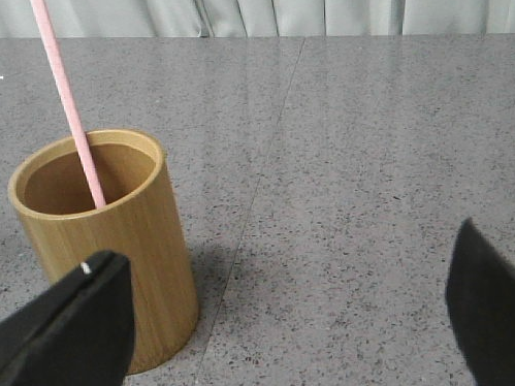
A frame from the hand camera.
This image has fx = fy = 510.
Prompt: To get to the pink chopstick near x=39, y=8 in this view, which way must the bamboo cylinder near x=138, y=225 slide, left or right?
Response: Left

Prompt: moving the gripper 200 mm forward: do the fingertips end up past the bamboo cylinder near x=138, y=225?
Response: Yes

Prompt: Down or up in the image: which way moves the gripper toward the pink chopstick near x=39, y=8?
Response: Up

